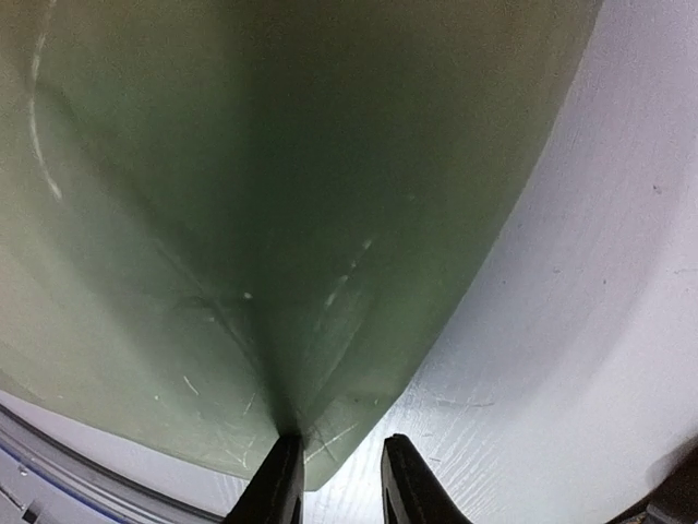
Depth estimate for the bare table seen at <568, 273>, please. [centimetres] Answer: About 7.5 cm from the camera.
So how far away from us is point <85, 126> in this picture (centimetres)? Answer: Depth: 7.1 cm.
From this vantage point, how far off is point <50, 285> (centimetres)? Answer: About 10.1 cm.
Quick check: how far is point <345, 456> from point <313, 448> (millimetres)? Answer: That's roughly 12 mm.
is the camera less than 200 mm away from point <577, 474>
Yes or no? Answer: Yes
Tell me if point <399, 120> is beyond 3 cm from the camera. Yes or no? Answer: Yes
